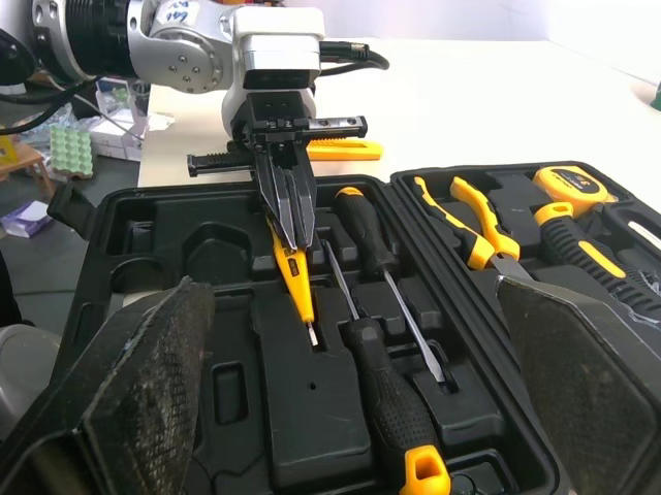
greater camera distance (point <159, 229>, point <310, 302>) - point <159, 229>
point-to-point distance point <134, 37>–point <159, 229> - 14.3 centimetres
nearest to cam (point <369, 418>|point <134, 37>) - point <369, 418>
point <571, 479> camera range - 7.1 centimetres
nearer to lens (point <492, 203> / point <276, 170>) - point <276, 170>
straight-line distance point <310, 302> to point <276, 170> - 8.8 centimetres
